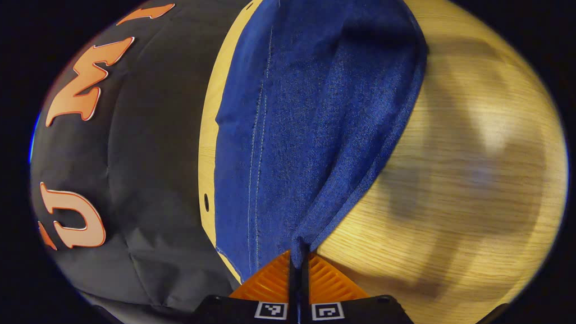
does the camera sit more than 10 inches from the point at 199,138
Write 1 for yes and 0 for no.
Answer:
1
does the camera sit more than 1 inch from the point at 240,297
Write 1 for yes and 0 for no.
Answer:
1
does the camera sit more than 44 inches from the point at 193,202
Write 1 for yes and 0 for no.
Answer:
0
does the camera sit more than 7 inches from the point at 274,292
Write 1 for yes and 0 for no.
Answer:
0
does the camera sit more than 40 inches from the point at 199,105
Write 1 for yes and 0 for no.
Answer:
0
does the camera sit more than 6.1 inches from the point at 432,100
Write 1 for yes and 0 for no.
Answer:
0
